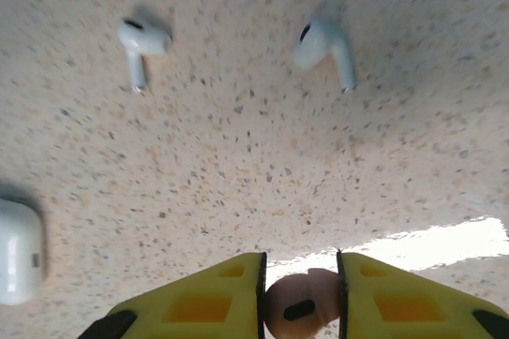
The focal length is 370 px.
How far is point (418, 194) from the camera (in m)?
0.16
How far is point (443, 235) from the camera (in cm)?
15.6
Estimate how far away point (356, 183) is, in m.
0.16
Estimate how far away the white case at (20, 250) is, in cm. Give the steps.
Actual size ≈ 5.6 cm
Edge pixels: (20, 202), (20, 302)
Size in pixels = 302 - 202 = 100 px
Depth = focal length * actual size / size in pixels = 370 * 5.6 / 100 = 20.7 cm
